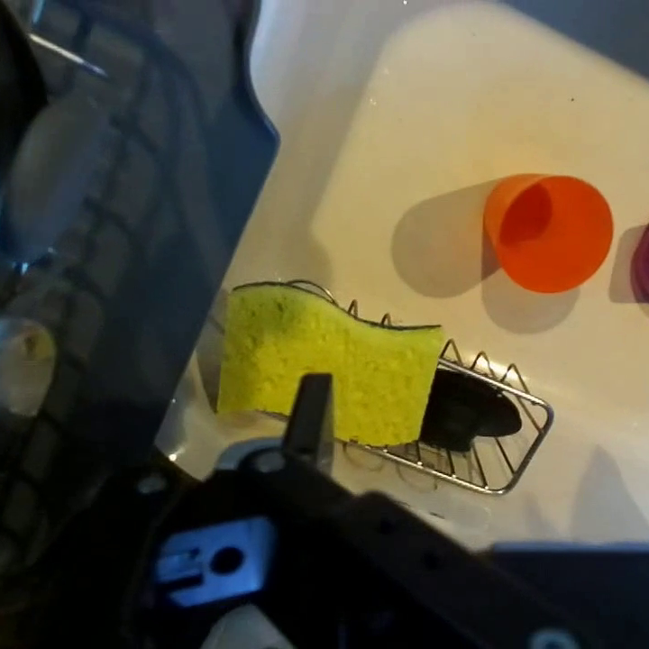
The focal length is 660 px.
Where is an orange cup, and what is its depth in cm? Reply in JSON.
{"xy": [545, 210], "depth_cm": 43.1}
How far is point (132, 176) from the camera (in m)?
0.249
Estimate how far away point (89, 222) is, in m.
0.255
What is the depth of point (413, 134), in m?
0.478
